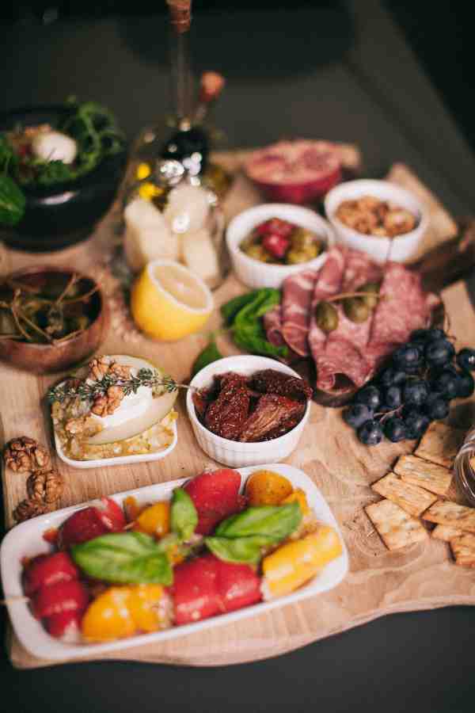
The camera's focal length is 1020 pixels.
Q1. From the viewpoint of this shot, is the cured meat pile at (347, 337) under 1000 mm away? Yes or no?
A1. yes

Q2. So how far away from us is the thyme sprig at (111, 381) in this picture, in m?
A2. approx. 0.696 m

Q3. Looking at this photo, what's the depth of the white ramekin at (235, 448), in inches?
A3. approx. 27.3 in

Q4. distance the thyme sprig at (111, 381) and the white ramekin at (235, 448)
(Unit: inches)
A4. approx. 3.8 in

